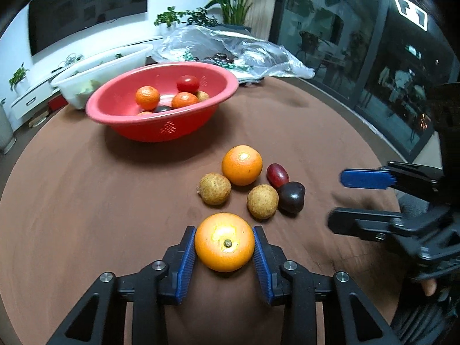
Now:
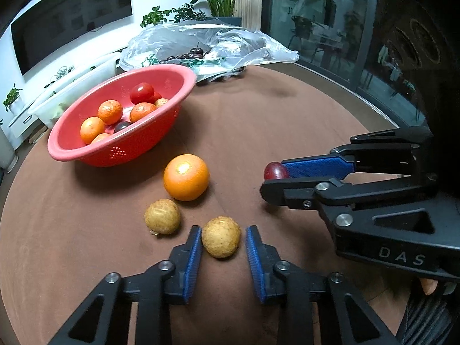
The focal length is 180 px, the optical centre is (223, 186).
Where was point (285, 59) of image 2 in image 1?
[303, 75]
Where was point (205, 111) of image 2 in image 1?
[235, 110]
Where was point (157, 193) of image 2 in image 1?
[202, 170]
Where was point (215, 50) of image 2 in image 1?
[243, 58]
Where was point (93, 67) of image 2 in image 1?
[119, 54]
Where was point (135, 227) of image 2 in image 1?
[181, 198]
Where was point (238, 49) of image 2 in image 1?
[263, 60]
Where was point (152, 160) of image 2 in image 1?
[193, 143]
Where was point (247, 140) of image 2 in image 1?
[274, 138]
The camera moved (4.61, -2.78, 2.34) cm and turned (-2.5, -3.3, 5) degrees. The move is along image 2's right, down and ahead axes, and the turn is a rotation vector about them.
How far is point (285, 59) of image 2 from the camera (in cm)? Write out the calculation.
Same point in image 1: (303, 75)
Lens distortion: too large to triangulate
Depth by eye: about 20.7 cm
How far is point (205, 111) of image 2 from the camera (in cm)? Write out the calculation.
Same point in image 1: (235, 110)
Lens distortion: too large to triangulate
Depth by eye: about 22.4 cm
